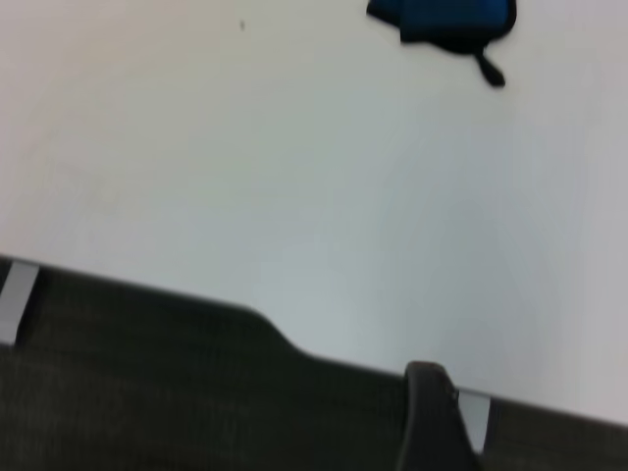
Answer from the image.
Prompt: Compare the depth of pixel (x=591, y=326) and pixel (x=278, y=394). Which is farther?
Response: I think pixel (x=278, y=394).

Prompt: Compare the depth of pixel (x=228, y=361) and pixel (x=215, y=263). Which is farther?
Response: I think pixel (x=228, y=361).

Prompt: Compare the depth of pixel (x=558, y=395) and pixel (x=236, y=31). Which is farther?
Response: I think pixel (x=236, y=31).

Prompt: How far back from the lens is pixel (x=265, y=235)?
Response: Around 48.1 cm.

